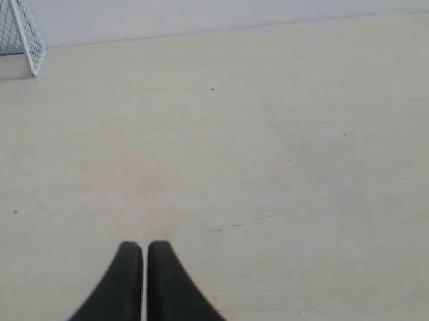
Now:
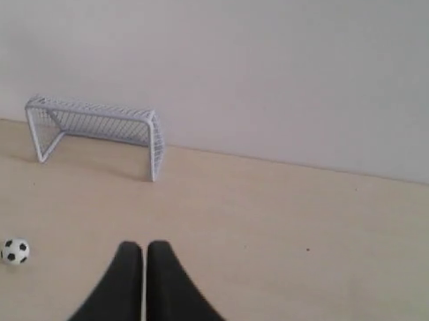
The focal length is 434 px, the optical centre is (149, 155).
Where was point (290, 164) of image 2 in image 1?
[182, 36]
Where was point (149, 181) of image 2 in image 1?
[29, 77]
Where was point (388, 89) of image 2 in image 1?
out of view
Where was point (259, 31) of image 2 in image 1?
out of view
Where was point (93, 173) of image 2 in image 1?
out of view
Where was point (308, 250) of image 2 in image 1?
[213, 90]
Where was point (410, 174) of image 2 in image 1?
[299, 13]
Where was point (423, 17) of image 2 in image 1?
out of view
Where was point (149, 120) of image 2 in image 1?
out of view
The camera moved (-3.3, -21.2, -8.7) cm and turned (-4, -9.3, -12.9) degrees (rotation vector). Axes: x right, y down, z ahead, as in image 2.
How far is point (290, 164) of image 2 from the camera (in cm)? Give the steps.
Match in image 1: (182, 36)
Lens distortion: small
With the camera's turn undone = (182, 36) rotated by (4, 9.3, 12.9) degrees = (286, 18)
Shift in y = 18 - 164 = -146 px
Pixels from centre = 18 - 155 = -137 px
Depth = (focal length · move down - pixels from centre · move ahead) / shift = (434 · (-21.2) - (-137) · (-8.7)) / (-146) = (-9200.8 - 1191.9) / (-146) = -10392.7 / (-146) = 71.2 cm
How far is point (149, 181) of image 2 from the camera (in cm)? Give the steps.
Match in image 1: (29, 77)
Lens distortion: small
With the camera's turn undone = (29, 77) rotated by (4, 9.3, 12.9) degrees = (124, 31)
Shift in y = 31 - 181 = -150 px
Pixels from centre = 31 - 155 = -124 px
Depth = (focal length · move down - pixels from centre · move ahead) / shift = (434 · (-21.2) - (-124) · (-8.7)) / (-150) = (-9200.8 - 1078.8) / (-150) = -10279.6 / (-150) = 68.5 cm
